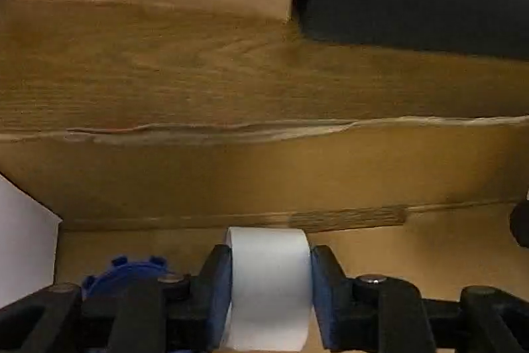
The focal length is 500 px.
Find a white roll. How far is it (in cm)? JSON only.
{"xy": [270, 313], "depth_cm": 13.0}
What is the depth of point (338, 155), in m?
0.200
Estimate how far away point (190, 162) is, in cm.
18.8
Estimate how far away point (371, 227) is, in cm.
23.1
